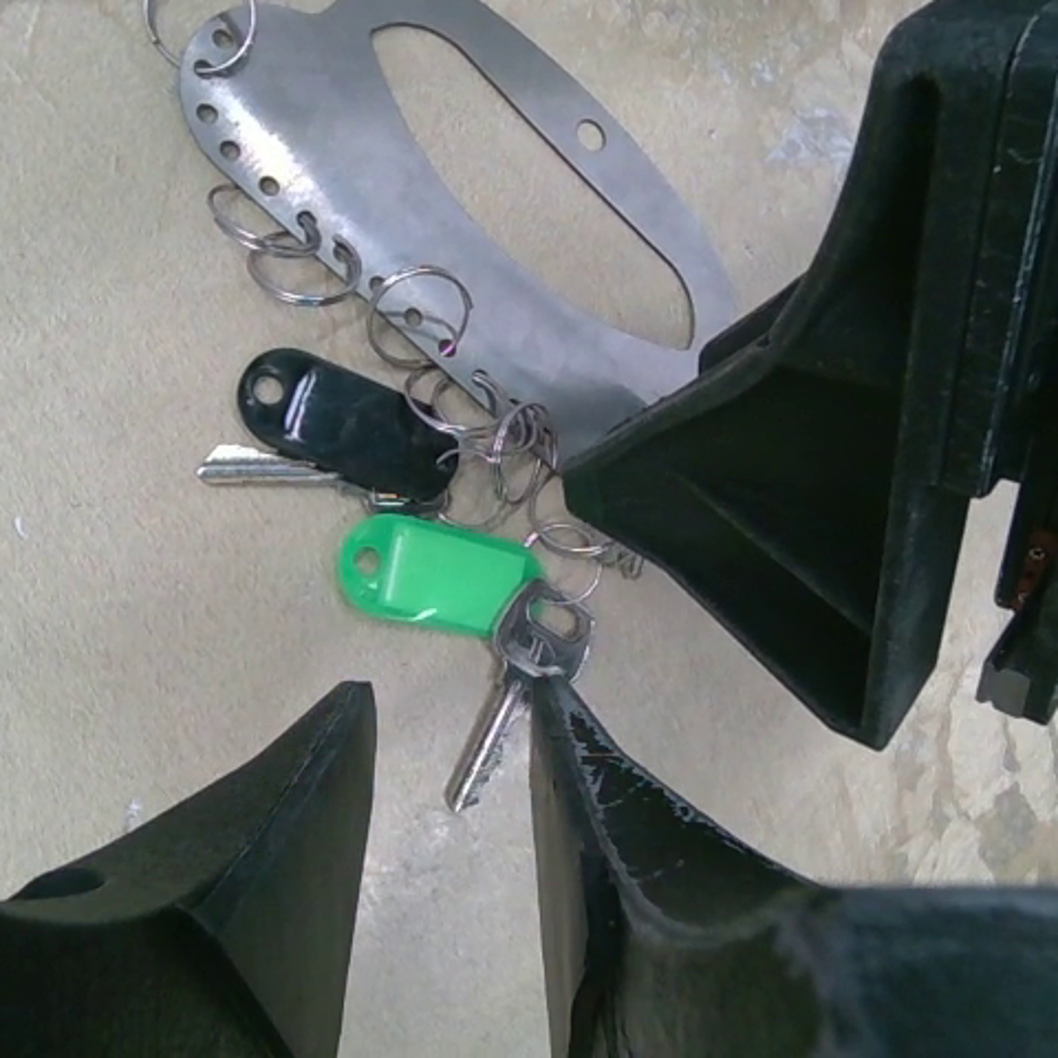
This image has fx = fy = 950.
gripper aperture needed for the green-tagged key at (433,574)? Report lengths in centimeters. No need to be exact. roughly 2 centimeters
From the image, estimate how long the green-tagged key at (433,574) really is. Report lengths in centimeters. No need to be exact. roughly 4 centimeters
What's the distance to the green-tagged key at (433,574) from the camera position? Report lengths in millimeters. roughly 201 millimeters
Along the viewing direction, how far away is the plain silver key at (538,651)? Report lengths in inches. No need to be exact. roughly 8 inches
